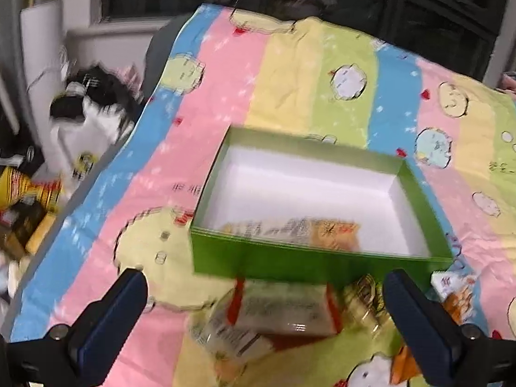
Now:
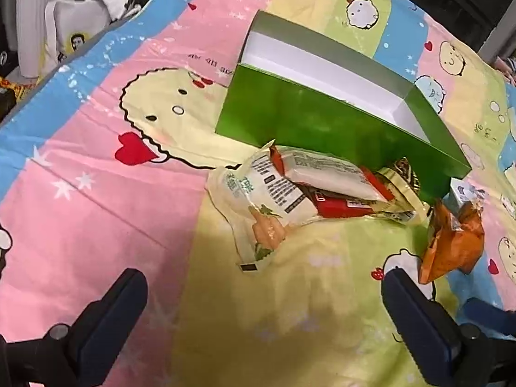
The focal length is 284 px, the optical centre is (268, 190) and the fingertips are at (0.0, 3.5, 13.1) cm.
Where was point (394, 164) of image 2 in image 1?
[358, 283]
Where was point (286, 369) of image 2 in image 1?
out of view
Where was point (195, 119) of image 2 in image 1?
[175, 263]
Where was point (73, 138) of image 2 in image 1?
[81, 294]
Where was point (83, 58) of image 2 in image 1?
[82, 207]
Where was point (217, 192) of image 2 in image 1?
[188, 337]
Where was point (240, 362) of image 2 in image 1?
out of view
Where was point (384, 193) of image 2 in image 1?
[337, 325]
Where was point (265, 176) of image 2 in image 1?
[219, 328]
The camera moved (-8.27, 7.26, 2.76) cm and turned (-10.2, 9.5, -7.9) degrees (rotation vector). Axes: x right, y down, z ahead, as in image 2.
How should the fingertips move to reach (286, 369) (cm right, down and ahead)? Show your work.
In image 1: out of view, so can't triangulate
Depth ≈ 13.8 cm
Right of the camera ≈ 1.0 cm
Down from the camera ≈ 10.2 cm
From the fingertips = (right, down, depth) - fingertips = (1.0, 10.2, 13.8) - (0.0, 3.5, 13.1) = (1.0, 6.7, 0.7) cm
Between the fingers? no
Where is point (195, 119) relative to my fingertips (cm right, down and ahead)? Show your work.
In image 1: (175, 263)
Lens distortion: small
Corrected for the turn = (175, 263) rotated by (10.2, -9.5, 7.9) degrees = (116, 197)
Disparity in x = 116 - 195 = -79 px
Pixels from centre = 116 - 268 = -152 px
Depth = (focal length × move right - pixels from centre × move ahead) / disparity = (284 × (-8.27) - (-152) × 2.76) / (-79) = (-2348.68 - (-419.52)) / (-79) = -1929.16 / (-79) = 24.4 cm
Right of the camera ≈ -6.6 cm
Down from the camera ≈ -6.5 cm
From the fingertips = (right, down, depth) - fingertips = (-6.6, -6.5, 24.4) - (0.0, 3.5, 13.1) = (-6.6, -10.0, 11.3) cm
Between the fingers? no
